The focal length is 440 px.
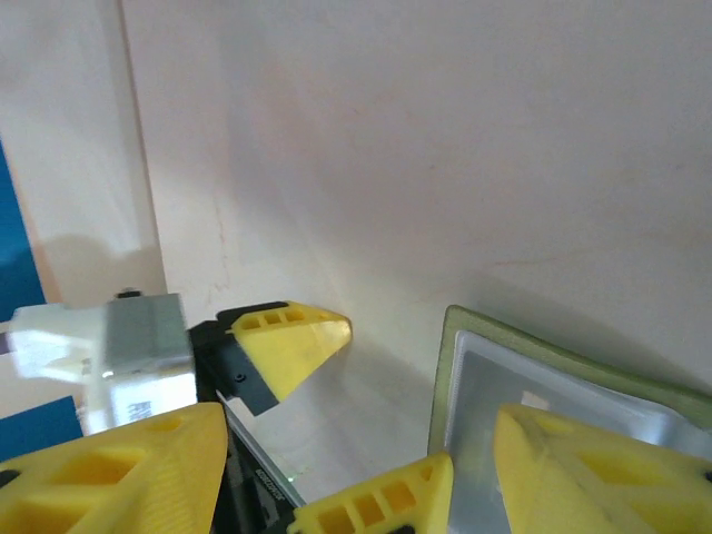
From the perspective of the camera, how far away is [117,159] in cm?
51.9

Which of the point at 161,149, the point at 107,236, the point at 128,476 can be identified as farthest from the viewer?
the point at 107,236

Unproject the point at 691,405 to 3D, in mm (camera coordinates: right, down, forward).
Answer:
(91, 38, 117)

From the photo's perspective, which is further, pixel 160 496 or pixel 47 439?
pixel 47 439

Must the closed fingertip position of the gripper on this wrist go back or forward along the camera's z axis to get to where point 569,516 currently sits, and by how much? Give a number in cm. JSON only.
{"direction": "back", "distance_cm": 3.1}

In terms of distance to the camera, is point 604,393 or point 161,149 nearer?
point 604,393

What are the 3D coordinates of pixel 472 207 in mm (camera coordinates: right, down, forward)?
(44, -22, 162)

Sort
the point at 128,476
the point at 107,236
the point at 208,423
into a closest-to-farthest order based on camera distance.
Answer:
the point at 128,476, the point at 208,423, the point at 107,236

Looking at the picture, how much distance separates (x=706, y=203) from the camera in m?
0.11

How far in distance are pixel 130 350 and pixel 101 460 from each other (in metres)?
0.06

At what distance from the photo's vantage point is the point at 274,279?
0.31 m

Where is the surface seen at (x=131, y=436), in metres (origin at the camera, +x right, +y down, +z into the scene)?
(-0.038, 0.029, 0.075)

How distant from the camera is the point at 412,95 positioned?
0.564 feet

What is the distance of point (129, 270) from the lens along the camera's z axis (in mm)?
564

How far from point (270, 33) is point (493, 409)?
0.725 feet

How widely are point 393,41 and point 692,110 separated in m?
0.11

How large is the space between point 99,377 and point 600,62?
0.16 meters

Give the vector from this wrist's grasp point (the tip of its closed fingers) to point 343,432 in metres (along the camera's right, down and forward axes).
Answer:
(-0.008, 0.072, 0.184)

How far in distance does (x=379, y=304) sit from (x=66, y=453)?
0.16 m

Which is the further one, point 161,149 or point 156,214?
point 156,214

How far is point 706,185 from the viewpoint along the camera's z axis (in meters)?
0.11

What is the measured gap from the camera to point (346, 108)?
204mm

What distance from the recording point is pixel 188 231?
0.44 meters

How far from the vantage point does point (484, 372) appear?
147 mm

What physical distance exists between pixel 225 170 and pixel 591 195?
0.27 m

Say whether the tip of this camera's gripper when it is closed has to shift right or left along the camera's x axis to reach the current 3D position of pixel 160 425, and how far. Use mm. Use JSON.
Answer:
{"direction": "left", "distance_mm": 37}

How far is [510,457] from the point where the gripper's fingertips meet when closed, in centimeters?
3.1
